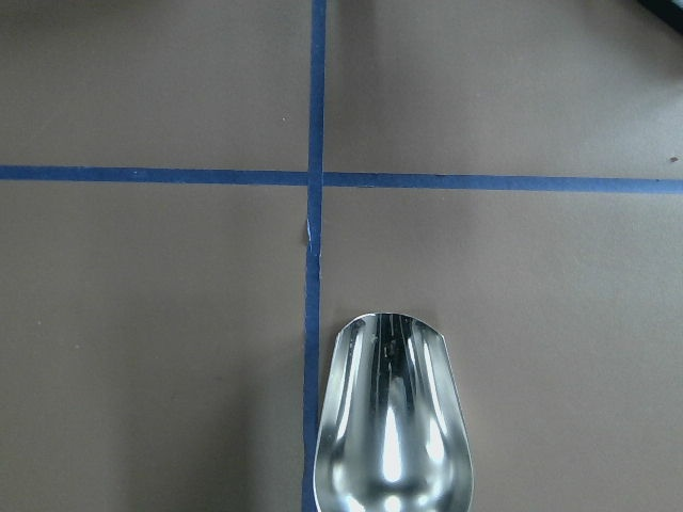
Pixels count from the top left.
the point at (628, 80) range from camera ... 14.0 in.
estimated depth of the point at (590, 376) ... 13.6 in.
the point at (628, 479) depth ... 13.5 in.
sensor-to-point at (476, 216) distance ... 13.6 in.
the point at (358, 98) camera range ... 13.6 in.
